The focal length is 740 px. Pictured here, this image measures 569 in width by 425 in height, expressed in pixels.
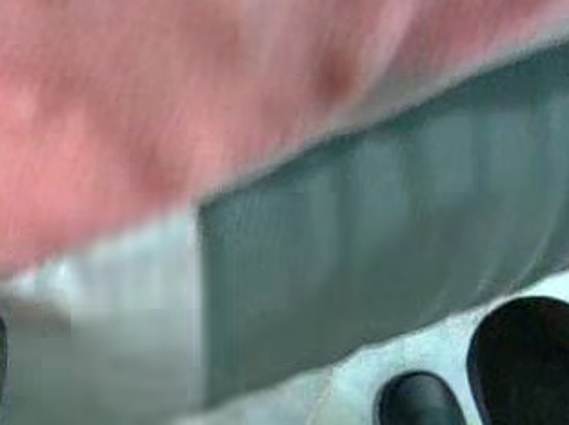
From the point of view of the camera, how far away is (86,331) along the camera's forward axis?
118mm

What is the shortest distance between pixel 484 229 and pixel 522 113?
26mm

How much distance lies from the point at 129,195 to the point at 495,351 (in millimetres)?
53

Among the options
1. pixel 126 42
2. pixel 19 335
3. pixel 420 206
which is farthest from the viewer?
pixel 420 206

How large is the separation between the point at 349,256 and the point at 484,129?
0.124ft

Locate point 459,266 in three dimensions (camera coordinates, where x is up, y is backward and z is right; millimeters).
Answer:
(-13, -175, 39)

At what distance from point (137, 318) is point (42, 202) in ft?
0.138

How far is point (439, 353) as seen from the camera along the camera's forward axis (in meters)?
0.634

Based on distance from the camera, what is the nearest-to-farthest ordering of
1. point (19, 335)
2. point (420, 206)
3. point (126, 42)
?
point (126, 42) → point (19, 335) → point (420, 206)

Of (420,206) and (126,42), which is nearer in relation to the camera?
(126,42)

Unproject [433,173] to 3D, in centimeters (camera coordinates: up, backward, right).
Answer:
(0.8, -15.7, 3.0)

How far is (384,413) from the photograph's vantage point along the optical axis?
2.024 feet

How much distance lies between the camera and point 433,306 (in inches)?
7.25

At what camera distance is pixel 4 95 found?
82 millimetres

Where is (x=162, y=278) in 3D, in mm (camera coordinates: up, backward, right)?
(-11, -120, -20)

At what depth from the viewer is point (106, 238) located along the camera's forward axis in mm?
100

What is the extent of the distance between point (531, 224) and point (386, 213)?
0.042 m

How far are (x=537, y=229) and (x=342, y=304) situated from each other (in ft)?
0.164

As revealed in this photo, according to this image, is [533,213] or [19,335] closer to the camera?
[19,335]

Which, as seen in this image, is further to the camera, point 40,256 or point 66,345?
point 66,345

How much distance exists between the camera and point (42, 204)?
87 millimetres

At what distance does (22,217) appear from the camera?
0.086 metres

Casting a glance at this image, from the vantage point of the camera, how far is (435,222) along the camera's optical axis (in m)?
0.162
